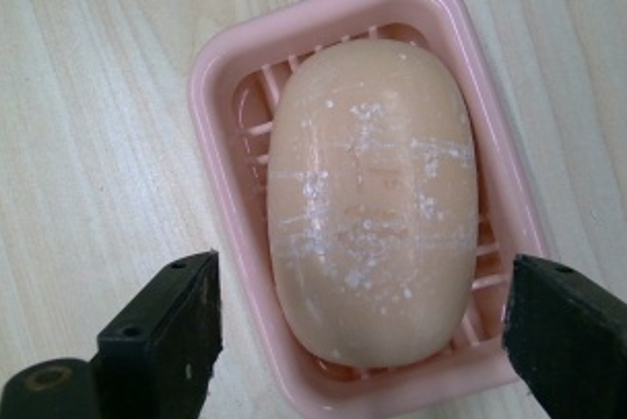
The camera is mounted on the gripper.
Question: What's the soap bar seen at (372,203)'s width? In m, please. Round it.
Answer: 0.06 m

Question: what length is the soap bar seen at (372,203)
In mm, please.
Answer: 89 mm

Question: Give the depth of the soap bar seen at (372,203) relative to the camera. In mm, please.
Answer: 114 mm

